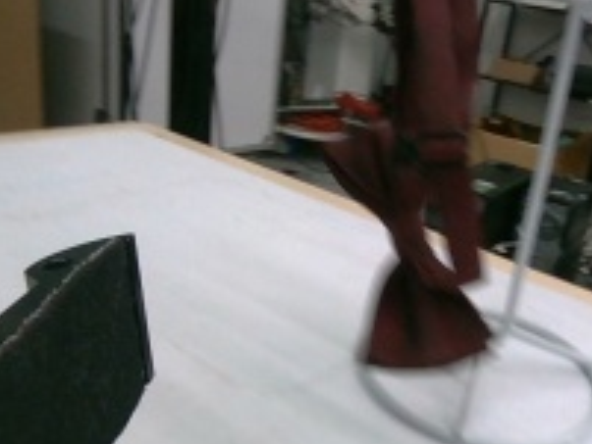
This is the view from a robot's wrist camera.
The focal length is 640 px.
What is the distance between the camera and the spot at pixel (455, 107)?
The spot at pixel (455, 107) sits about 24.3 centimetres away.
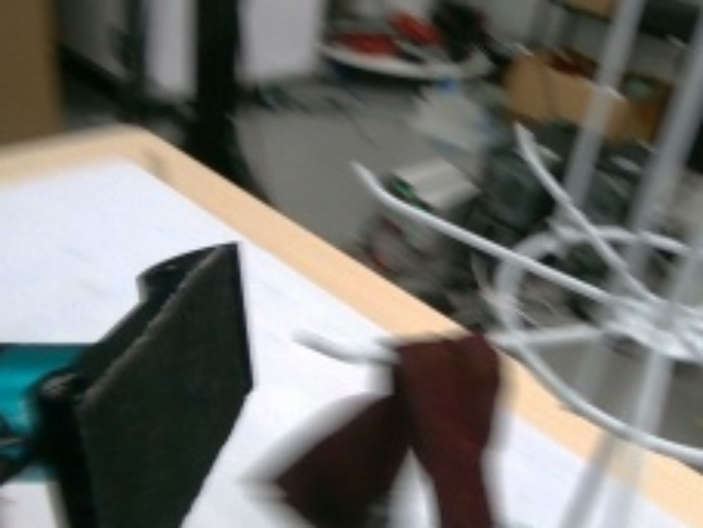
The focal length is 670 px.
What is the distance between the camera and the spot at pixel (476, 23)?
The spot at pixel (476, 23) sits about 319.7 centimetres away.
